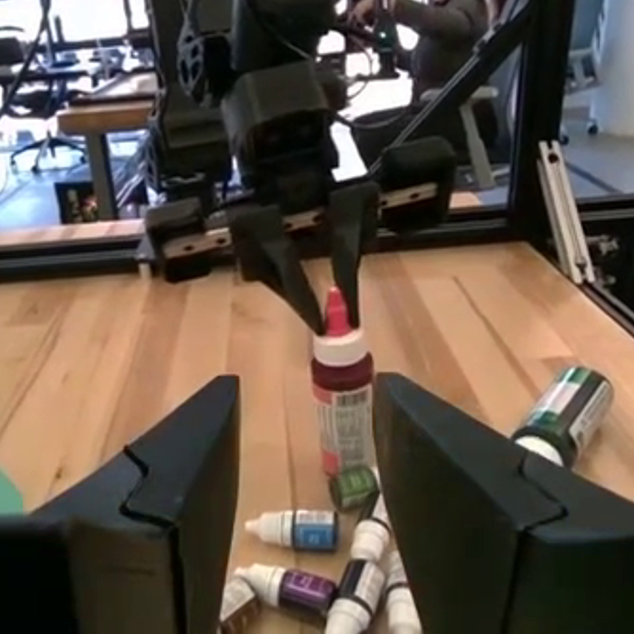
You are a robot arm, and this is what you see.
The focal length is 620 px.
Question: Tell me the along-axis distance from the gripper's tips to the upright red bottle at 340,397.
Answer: Still 19.5 centimeters.

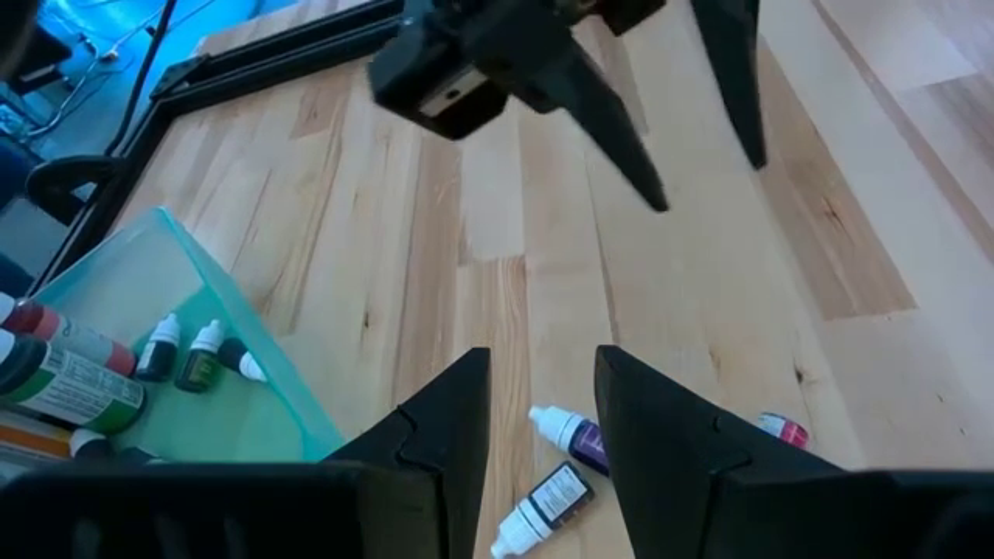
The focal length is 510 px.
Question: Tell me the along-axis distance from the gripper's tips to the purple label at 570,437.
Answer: Still 8.6 centimeters.

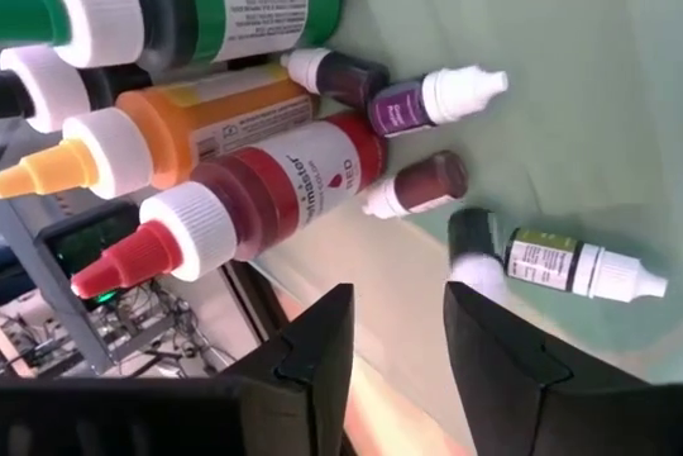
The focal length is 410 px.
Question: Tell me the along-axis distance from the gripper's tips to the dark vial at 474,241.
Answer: Still 4.3 centimeters.

